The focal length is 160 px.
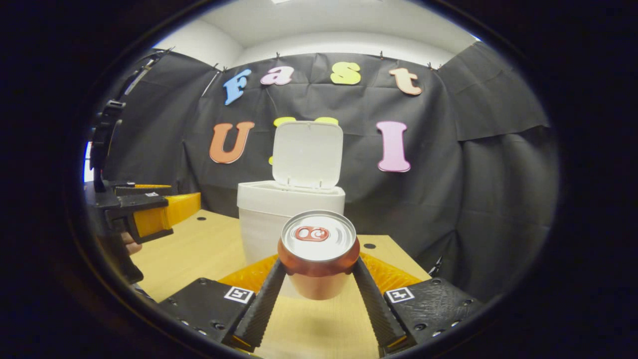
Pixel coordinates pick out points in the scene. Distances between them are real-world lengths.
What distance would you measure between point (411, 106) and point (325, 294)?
3.196 feet

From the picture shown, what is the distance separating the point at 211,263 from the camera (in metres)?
0.345

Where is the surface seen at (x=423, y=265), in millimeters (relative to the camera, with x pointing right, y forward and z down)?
(635, 708, 555)

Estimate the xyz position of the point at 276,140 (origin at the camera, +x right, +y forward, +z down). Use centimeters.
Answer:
(-12.1, 41.3, -14.1)

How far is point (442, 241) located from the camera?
0.682 meters

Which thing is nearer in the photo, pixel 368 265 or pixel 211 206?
pixel 368 265

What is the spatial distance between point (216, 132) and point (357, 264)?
110.2cm

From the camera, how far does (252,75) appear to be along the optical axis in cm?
81.3

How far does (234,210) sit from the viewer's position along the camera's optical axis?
32.37 inches

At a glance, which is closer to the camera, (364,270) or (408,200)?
(364,270)

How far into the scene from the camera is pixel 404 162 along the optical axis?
694 mm

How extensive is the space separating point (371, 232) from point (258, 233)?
0.654 m

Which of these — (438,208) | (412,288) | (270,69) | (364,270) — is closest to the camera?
(412,288)

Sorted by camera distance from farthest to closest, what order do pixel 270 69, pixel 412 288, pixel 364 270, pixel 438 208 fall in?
1. pixel 270 69
2. pixel 438 208
3. pixel 364 270
4. pixel 412 288

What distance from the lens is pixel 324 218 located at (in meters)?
0.126

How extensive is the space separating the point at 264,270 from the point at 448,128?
1.053 meters

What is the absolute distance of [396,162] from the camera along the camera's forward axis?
0.704 metres

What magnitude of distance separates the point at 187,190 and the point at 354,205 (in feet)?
3.562

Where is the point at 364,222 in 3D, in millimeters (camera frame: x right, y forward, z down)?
(221, 765, 209)

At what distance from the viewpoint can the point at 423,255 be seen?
27.76 inches

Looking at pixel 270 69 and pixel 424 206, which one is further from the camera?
pixel 270 69

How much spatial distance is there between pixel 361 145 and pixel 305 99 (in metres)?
0.440

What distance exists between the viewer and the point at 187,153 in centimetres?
79.4
